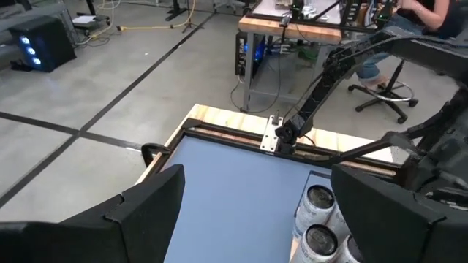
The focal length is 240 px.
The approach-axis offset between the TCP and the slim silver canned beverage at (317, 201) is 28 cm.
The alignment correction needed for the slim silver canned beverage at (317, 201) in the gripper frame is 14 cm to the right and 22 cm down.
